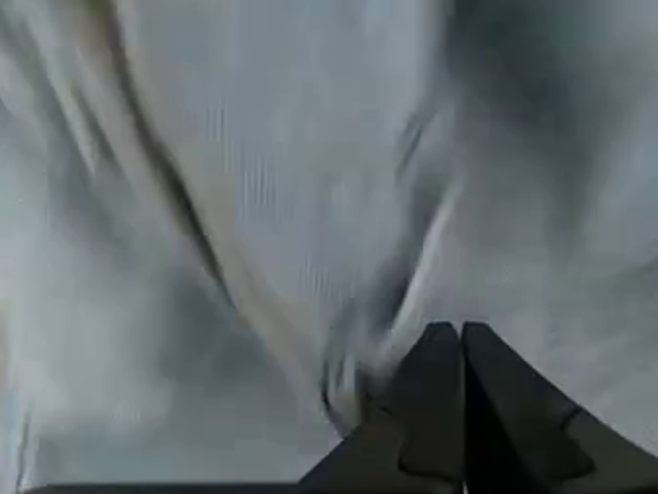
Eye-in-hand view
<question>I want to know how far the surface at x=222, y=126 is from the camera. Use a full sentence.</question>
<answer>From the lens, the surface at x=222, y=126 is about 5.6 in away.</answer>
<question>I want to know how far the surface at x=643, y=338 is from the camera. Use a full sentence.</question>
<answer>From the lens, the surface at x=643, y=338 is about 5.9 in away.</answer>
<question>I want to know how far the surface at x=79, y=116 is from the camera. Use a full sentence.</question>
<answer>From the lens, the surface at x=79, y=116 is about 5.8 in away.</answer>
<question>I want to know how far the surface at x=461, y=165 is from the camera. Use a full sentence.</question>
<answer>From the lens, the surface at x=461, y=165 is about 5.7 in away.</answer>
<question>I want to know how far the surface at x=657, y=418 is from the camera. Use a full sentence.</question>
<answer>From the lens, the surface at x=657, y=418 is about 6.0 in away.</answer>
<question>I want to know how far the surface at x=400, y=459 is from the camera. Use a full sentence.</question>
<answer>From the lens, the surface at x=400, y=459 is about 2.4 in away.</answer>
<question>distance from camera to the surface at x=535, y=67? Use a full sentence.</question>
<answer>The photo places the surface at x=535, y=67 at a depth of 5.5 in.</answer>
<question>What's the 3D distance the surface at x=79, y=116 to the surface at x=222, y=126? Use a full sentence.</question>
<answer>distance from the surface at x=79, y=116 to the surface at x=222, y=126 is roughly 1.3 in</answer>
